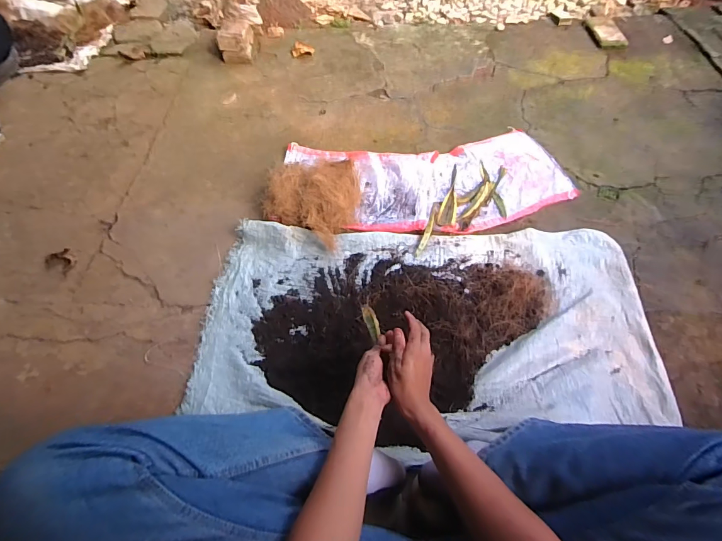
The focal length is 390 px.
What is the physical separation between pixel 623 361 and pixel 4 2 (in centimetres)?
288.6

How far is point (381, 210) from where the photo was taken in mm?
1027

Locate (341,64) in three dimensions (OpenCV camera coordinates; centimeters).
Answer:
(-7.5, -79.1, 148.7)

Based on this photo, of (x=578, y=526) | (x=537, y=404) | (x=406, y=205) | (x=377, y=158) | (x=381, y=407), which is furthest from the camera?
(x=377, y=158)

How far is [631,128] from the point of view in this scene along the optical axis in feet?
4.022

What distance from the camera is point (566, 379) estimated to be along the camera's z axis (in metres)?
0.754

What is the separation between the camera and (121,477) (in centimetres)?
37.9

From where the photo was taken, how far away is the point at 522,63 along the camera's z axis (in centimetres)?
146.9

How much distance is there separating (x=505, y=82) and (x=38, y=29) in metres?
1.968

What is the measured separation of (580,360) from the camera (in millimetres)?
777

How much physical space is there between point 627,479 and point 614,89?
1.408 meters

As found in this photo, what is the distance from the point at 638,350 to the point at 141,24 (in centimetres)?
218.4

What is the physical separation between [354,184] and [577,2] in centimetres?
159.5

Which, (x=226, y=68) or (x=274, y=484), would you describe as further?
(x=226, y=68)

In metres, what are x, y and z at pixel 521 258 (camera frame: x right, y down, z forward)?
(0.380, -0.028, 0.918)

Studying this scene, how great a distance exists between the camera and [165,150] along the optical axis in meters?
1.207

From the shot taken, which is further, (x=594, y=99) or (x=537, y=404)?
(x=594, y=99)

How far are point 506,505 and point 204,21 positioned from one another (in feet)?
6.723

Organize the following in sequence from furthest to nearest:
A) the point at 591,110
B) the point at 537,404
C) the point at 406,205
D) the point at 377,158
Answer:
the point at 591,110 → the point at 377,158 → the point at 406,205 → the point at 537,404

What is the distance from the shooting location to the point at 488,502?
18.08 inches

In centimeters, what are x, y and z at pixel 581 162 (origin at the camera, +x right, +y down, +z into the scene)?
(64.1, -31.3, 112.3)

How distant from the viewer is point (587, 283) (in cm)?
88.2
